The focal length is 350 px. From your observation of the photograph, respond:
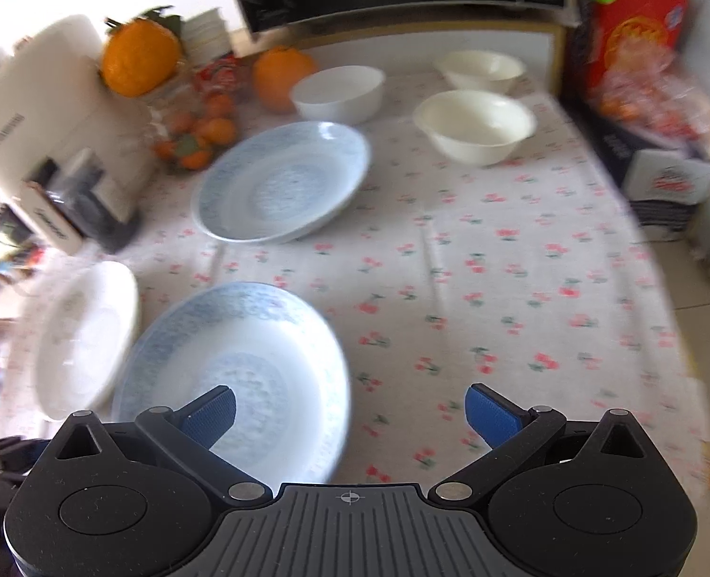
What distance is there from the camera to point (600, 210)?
0.843 feet

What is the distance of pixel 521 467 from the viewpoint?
0.203ft

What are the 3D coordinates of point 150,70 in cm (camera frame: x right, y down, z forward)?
(-22.5, -24.5, 28.8)

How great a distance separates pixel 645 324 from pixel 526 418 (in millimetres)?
203

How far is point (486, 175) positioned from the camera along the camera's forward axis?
30.1 centimetres

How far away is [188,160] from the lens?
1.236 feet

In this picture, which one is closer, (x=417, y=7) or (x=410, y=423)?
(x=410, y=423)

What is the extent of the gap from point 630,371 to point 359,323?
19.6cm

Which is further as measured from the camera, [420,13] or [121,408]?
[420,13]

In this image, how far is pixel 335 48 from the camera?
0.438 metres

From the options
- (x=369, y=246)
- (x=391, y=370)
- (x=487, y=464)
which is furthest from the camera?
(x=369, y=246)

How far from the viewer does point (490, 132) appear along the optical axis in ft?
1.101

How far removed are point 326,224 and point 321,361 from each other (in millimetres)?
130

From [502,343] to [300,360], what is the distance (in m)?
0.132

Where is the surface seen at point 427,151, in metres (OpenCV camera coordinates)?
(0.073, -0.138, 0.331)

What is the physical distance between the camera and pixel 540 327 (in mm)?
215

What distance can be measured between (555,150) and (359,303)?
0.266 m

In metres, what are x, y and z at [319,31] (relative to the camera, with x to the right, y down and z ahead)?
(-0.052, -0.381, 0.420)

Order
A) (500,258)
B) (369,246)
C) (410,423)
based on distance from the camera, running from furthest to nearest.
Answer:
(369,246) → (500,258) → (410,423)

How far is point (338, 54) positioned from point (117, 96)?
0.319 metres

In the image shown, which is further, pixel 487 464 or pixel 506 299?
pixel 506 299

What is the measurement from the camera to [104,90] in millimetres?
303

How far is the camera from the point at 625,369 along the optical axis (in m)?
0.185
